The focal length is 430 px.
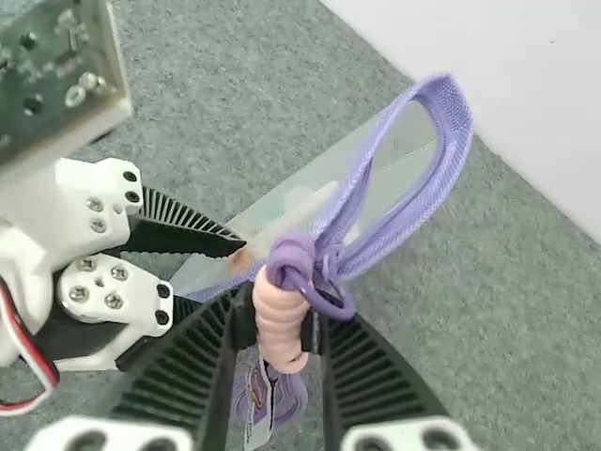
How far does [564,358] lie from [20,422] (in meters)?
0.475

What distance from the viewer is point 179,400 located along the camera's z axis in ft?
0.283

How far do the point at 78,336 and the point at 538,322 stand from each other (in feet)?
1.449

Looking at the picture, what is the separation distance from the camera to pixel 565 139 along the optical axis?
465mm

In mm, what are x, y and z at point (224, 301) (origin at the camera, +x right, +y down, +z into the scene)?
(-21, 23, 125)

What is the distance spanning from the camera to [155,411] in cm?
8.2

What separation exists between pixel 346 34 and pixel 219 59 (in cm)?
16.6

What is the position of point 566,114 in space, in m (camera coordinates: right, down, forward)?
(0.283, -0.113, 0.447)

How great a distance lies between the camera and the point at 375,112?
1.524 ft

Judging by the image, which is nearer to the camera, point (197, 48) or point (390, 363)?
point (390, 363)

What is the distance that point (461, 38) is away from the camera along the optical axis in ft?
1.460

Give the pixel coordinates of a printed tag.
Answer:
[254, 399]

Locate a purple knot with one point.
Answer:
(294, 258)

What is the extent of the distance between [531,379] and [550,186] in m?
0.228

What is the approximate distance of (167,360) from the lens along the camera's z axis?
0.095 metres

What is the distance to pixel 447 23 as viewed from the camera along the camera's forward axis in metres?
0.439

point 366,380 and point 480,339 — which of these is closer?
point 366,380

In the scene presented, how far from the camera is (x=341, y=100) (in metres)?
0.452

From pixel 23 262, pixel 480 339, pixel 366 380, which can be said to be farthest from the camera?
pixel 480 339
